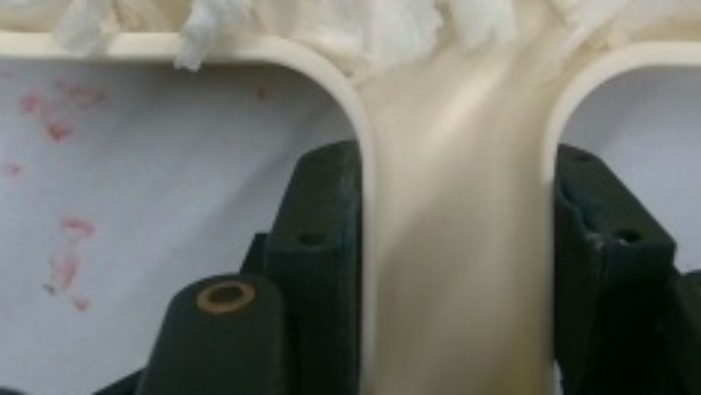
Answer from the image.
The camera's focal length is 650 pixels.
> how far apart pixel [70, 381] and pixel [349, 348]
(a) 30 millimetres (b) 61 millimetres
b
> Looking at this photo, what's the depth of pixel [286, 249]?
(a) 70 millimetres (b) 140 millimetres
a
> how far between pixel [561, 196] and pixel [375, 73]
(a) 29 millimetres (b) 16 millimetres
a
> Give me the depth of pixel [349, 348].
(a) 147 millimetres (b) 73 millimetres (c) 603 millimetres (d) 298 millimetres
b
> What depth does the camera see pixel [561, 196] at?
(a) 152 millimetres (b) 81 millimetres
b
> quick q: pixel [70, 381] farther from cam than pixel [375, 73]?
(a) Yes (b) No
a
> At what distance from the camera does pixel [262, 7] appear?
(a) 62 millimetres (b) 88 millimetres
b
> Please report the distance between the lens and pixel [681, 169].
(a) 72 millimetres (b) 155 millimetres (c) 106 millimetres (d) 49 millimetres
c
